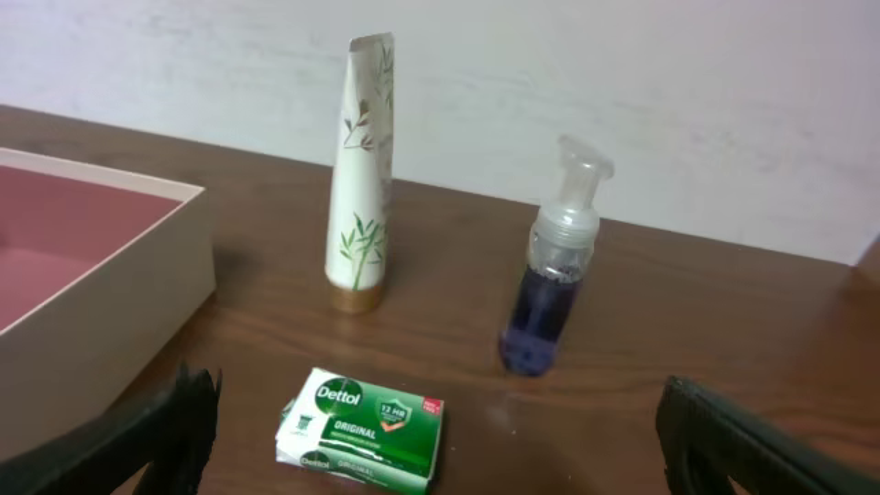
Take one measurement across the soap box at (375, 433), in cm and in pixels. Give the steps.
Actual span ≈ 8.8 cm
Endpoints: (284, 411), (436, 449)
Span in pixels = √((436 - 284)² + (449 - 411)²) = 157 px
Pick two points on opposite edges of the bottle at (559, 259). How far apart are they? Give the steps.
Actual span ≈ 4.0 cm
Endpoints: (528, 250), (586, 268)
Span in pixels = √((586 - 528)² + (268 - 250)²) = 61 px
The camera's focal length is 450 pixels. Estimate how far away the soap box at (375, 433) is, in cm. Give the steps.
Depth = focal length · actual span / span in pixels = 450 · 8.8 / 157 = 25.2 cm
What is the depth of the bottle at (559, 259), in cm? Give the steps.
Depth = focal length · actual span / span in pixels = 450 · 4.0 / 61 = 29.5 cm
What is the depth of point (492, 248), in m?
0.498
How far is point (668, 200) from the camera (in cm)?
59.1
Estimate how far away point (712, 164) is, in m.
0.561
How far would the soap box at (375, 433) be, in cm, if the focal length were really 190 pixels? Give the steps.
Depth = focal length · actual span / span in pixels = 190 · 8.8 / 157 = 10.6 cm
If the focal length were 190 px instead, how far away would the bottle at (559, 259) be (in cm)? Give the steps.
Depth = focal length · actual span / span in pixels = 190 · 4.0 / 61 = 12.5 cm
